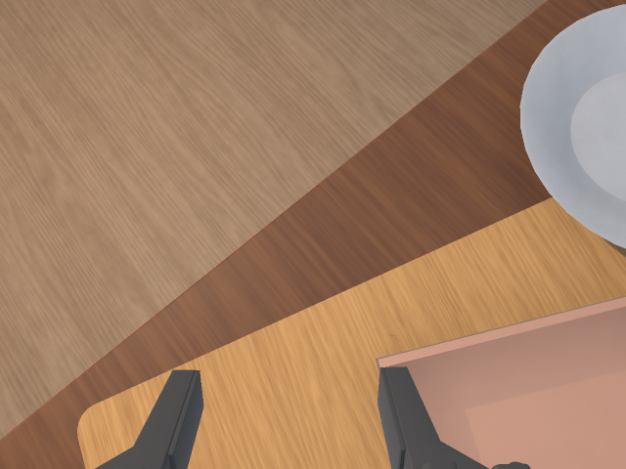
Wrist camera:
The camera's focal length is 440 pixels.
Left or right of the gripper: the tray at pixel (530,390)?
right
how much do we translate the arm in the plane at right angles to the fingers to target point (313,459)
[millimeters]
right 8 mm / down 122 mm
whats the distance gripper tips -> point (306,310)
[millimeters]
143 mm
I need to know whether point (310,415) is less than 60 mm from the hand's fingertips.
no
